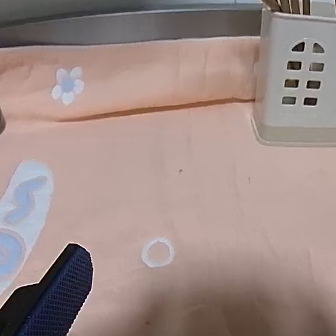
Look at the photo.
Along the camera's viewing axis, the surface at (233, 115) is 42 cm out.
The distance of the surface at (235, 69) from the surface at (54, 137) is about 23 cm.
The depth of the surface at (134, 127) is 41 cm.
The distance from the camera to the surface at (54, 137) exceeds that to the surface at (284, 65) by 9 cm.
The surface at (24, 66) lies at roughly 41 cm from the camera.
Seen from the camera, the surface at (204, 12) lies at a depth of 40 cm.
